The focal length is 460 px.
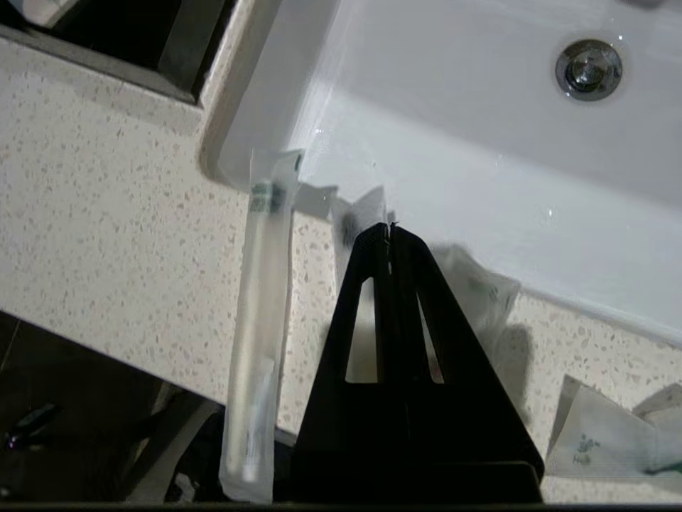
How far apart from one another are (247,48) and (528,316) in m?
0.253

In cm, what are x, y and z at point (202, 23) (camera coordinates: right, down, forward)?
(-8.4, -14.2, 28.2)

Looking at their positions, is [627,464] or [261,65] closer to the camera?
[627,464]

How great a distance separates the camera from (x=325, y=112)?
42.9cm

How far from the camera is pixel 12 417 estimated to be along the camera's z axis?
0.729 meters

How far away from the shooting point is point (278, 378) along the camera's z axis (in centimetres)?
27.8

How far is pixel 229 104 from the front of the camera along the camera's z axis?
1.035 feet

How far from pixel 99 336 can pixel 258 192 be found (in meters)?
0.143

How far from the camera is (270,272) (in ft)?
0.913

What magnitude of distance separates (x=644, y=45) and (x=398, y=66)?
22.6 centimetres

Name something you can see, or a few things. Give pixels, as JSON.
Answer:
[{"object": "long clear toothbrush packet", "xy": [261, 306]}]

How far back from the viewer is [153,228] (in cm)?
30.2

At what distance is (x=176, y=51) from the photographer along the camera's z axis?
268 millimetres

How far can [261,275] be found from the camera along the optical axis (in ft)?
0.909

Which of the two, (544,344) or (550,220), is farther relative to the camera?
(550,220)

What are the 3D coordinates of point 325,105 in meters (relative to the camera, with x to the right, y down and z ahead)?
(-0.014, -0.140, 0.429)

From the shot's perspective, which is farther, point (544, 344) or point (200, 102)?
point (200, 102)

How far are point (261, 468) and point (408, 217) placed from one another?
24.4 centimetres
